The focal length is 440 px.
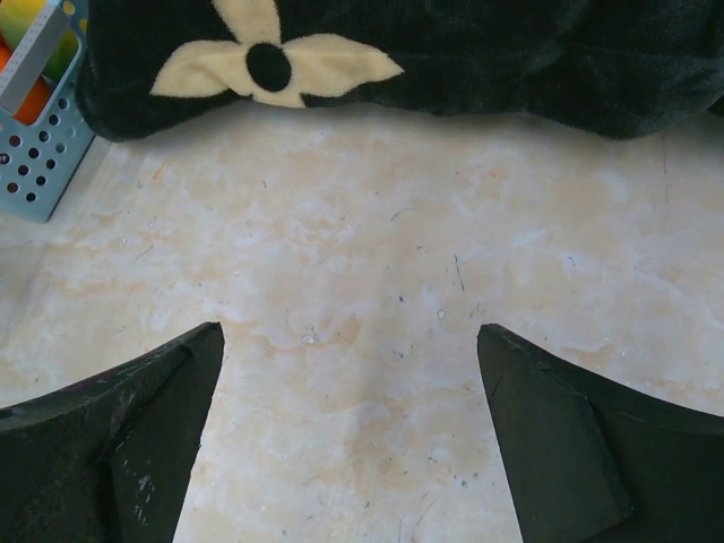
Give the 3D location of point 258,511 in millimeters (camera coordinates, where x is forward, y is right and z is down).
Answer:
(254, -60, 137)

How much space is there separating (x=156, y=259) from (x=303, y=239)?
0.112 meters

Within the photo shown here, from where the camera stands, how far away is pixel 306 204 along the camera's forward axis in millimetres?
308

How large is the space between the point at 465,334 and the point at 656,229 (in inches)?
5.03

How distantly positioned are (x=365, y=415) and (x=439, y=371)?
0.050m

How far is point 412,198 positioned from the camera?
0.293m

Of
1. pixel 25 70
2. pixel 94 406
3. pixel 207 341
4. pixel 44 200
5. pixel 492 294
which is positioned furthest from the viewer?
pixel 44 200

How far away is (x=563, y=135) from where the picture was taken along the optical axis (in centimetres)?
28.5

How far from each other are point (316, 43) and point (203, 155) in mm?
135

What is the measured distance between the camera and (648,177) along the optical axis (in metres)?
0.267

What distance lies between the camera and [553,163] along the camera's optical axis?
28.1 cm

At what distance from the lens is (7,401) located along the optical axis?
308mm

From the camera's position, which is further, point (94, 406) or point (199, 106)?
point (199, 106)

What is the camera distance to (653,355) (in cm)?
23.7

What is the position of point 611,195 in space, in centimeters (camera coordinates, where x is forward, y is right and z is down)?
(26.8, 15.2, -4.9)

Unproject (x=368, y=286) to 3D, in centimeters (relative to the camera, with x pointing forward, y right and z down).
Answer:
(28.1, 0.4, 0.7)

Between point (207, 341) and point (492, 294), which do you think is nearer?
point (207, 341)

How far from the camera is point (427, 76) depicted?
0.808 ft

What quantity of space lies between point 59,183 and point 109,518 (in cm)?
35.1

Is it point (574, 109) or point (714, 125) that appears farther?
point (714, 125)

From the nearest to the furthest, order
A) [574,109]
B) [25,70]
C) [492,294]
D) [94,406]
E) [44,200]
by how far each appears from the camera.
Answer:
[94,406] < [574,109] < [492,294] < [25,70] < [44,200]

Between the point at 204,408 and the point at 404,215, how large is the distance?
194mm

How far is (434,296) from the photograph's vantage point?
0.271 meters
